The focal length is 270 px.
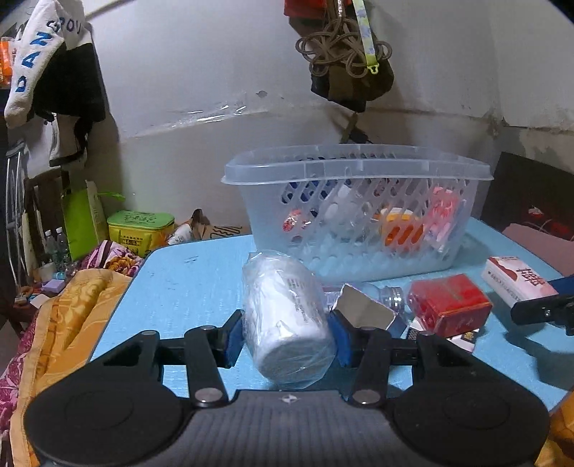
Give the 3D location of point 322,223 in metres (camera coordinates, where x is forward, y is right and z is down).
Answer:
(0.228, 0.031, -0.026)

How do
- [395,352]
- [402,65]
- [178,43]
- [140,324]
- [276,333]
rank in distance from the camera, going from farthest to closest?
[402,65] → [178,43] → [140,324] → [276,333] → [395,352]

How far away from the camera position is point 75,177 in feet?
2.937

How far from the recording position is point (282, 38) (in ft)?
2.493

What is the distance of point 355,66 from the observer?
609 millimetres

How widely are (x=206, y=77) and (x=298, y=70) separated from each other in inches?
13.63

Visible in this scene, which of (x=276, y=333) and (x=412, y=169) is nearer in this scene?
(x=276, y=333)

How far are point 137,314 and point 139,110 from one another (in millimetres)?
959

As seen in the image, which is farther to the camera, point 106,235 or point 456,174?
point 106,235

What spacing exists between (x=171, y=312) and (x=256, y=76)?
3.020 feet

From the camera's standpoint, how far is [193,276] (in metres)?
0.309

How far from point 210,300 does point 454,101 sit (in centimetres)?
125.5

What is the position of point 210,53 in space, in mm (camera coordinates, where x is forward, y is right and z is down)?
(767, -284, -756)

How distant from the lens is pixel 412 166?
19.6cm

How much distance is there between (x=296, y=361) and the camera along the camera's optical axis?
11.7 centimetres

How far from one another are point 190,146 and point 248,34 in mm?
502

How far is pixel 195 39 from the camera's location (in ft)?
2.396

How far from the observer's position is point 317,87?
702 millimetres

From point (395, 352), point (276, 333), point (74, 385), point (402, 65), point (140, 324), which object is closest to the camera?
point (74, 385)

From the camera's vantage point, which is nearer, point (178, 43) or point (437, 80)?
point (178, 43)

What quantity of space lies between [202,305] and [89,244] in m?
0.863

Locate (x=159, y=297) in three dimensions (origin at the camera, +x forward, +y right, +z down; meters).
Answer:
(0.273, -0.141, 0.049)

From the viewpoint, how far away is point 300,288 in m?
0.136
